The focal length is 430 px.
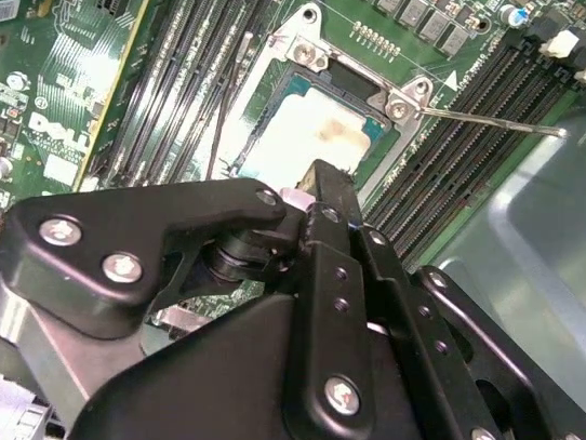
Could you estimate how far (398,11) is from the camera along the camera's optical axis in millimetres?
165

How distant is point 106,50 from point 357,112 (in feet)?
0.351

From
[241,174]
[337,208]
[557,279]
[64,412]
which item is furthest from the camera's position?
[241,174]

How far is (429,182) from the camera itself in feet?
0.664

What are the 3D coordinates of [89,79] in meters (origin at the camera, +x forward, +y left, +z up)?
(0.179, 0.086, 0.059)

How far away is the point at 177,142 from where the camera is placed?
19.2 cm

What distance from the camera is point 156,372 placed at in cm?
6.0

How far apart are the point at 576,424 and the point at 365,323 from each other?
0.051 m

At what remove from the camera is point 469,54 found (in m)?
0.175

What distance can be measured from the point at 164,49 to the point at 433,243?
0.157 m

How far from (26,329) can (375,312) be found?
0.235ft

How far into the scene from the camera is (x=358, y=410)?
0.062m

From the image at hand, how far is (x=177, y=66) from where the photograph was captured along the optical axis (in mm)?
175

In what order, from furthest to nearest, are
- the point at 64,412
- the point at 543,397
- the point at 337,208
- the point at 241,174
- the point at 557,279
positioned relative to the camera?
the point at 241,174 → the point at 557,279 → the point at 337,208 → the point at 543,397 → the point at 64,412

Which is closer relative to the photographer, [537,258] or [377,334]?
[377,334]

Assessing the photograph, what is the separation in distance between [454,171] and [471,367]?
0.117 meters

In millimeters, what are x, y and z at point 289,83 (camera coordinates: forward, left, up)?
(176, 2, 56)

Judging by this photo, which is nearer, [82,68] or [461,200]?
[82,68]

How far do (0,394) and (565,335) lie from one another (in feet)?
0.932

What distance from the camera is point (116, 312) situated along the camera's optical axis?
6.4 centimetres

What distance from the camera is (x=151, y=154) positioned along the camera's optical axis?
19.4cm

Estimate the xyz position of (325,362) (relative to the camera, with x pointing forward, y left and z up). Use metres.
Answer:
(0.066, -0.005, -0.022)

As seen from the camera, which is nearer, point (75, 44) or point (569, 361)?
point (569, 361)
